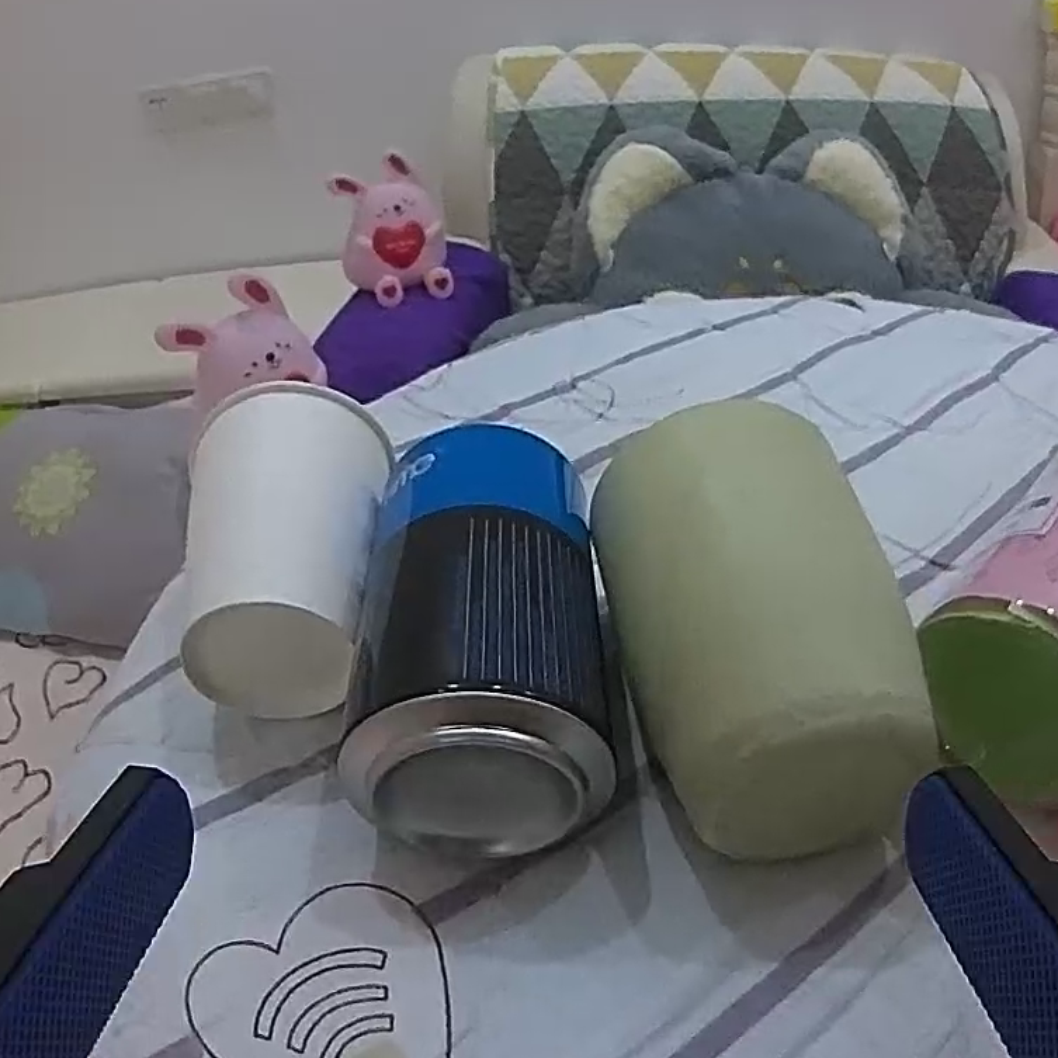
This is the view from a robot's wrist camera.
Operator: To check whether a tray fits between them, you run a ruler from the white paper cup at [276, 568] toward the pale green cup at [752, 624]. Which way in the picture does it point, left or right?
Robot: Right.
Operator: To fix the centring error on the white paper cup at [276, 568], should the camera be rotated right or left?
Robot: Left.
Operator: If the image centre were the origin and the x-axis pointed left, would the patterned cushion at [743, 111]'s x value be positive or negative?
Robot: Negative.
